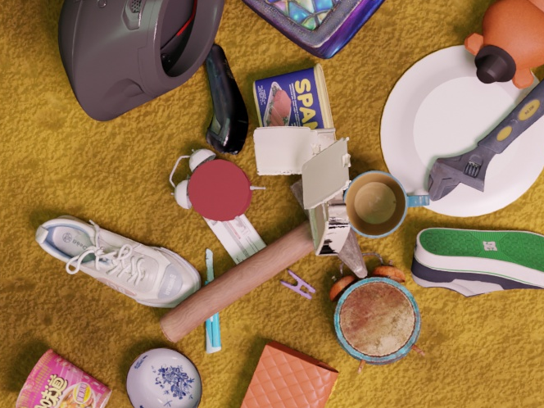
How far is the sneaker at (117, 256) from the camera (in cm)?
106.0
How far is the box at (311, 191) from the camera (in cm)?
89.9
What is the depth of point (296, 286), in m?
1.062
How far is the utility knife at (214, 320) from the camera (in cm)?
108.8
